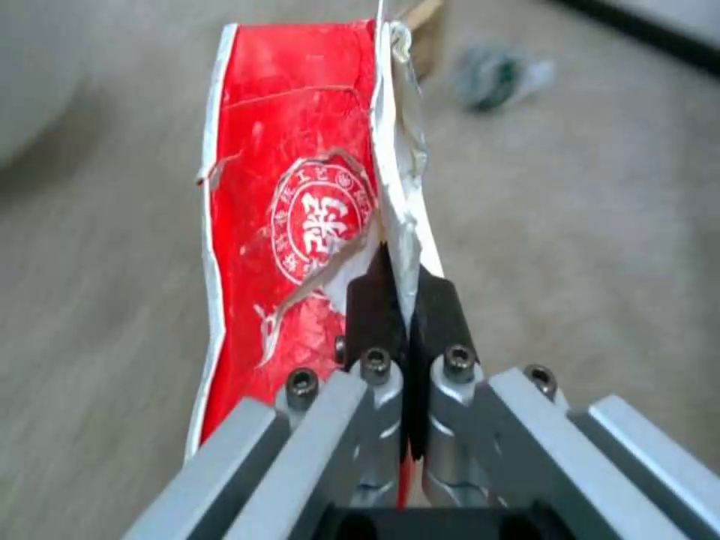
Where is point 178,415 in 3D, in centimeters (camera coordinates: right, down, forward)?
(-10.8, 6.4, 21.5)

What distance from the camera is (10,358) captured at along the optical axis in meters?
0.212

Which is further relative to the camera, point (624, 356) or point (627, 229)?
point (627, 229)

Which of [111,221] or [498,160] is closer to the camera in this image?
[111,221]

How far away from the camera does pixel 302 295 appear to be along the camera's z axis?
5.81 inches

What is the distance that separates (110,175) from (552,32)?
94.9 cm

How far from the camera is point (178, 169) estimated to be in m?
0.338

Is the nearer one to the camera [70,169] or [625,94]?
[70,169]

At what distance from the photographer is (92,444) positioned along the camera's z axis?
0.197 metres

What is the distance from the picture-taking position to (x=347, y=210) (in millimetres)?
155

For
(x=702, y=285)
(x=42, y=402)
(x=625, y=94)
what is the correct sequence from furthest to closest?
(x=625, y=94)
(x=702, y=285)
(x=42, y=402)

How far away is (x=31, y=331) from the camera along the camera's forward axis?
0.224 metres

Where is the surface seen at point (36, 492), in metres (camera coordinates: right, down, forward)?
(-0.161, 0.082, 0.180)

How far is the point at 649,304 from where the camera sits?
365mm

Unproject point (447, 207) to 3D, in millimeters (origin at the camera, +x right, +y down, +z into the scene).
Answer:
(93, -53, 392)

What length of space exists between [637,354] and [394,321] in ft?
1.052

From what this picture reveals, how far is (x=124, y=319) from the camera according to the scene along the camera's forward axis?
9.52 inches

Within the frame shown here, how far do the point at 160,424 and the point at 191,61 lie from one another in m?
0.374

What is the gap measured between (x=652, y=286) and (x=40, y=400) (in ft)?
1.720

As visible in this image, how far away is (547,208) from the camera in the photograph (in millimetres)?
429

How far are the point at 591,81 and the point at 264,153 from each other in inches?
30.99

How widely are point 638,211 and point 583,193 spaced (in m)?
0.074

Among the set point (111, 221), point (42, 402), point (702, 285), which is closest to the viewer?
point (42, 402)
